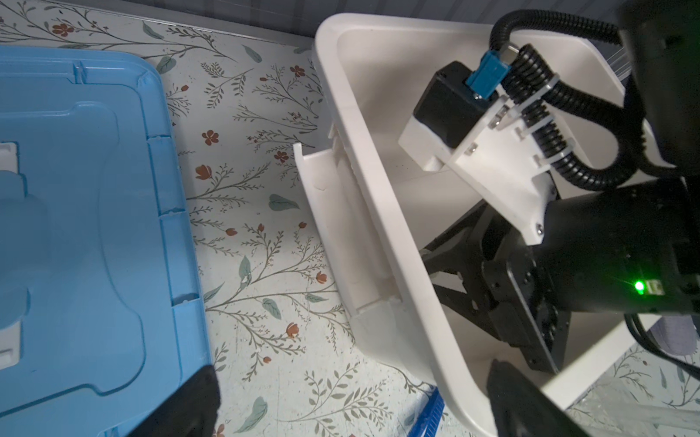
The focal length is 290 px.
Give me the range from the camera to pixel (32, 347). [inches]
8.2 in
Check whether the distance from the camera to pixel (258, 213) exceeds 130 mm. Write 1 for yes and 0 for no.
1
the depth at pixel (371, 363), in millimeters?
286 mm
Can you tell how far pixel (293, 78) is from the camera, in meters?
0.375 m
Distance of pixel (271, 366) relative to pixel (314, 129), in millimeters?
246 mm
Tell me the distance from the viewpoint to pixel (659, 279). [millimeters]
116 mm
